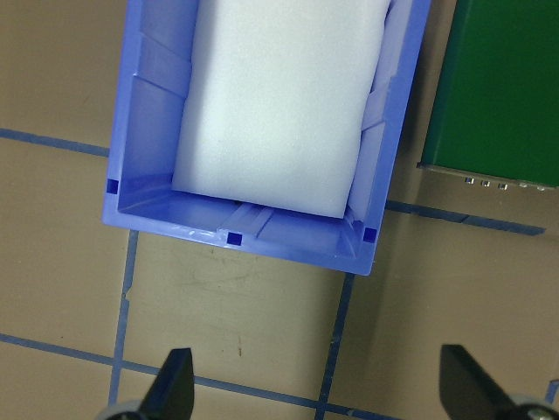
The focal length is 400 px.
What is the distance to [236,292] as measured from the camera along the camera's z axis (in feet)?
1.462

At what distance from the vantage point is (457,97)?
336 mm

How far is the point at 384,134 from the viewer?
0.923 feet

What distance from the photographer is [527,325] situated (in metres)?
0.426

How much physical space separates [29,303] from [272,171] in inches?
12.91

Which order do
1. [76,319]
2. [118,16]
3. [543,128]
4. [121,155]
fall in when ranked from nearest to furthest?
[121,155]
[543,128]
[118,16]
[76,319]

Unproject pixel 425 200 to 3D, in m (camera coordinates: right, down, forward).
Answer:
(0.147, -0.010, 0.416)

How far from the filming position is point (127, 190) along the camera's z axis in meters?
0.309

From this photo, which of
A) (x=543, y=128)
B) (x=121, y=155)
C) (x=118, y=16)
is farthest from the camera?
(x=118, y=16)

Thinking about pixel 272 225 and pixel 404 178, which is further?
pixel 404 178

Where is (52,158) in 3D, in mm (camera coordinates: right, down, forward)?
(-251, -56, 440)

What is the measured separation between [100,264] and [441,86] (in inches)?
15.50

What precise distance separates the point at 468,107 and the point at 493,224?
141 millimetres

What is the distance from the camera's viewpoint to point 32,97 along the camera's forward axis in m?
0.432

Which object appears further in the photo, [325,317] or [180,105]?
[325,317]

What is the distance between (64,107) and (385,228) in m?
0.365

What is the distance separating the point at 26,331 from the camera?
0.473 m

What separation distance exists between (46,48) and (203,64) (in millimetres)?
182

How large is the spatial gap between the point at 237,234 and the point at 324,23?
21.3cm

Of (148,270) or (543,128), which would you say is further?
(148,270)

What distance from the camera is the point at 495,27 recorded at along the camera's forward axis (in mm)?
325

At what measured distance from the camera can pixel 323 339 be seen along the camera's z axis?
1.462 feet

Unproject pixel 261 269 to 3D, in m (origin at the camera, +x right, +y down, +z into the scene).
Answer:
(-0.023, 0.064, 0.440)
